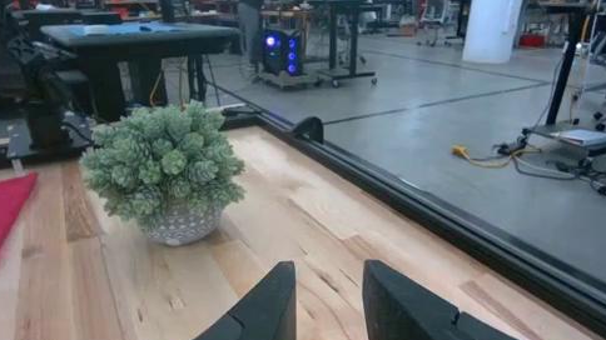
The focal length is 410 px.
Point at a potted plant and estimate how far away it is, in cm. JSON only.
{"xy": [162, 165], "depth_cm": 35.4}
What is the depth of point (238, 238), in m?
0.44
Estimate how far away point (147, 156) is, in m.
0.35
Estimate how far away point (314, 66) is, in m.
4.42
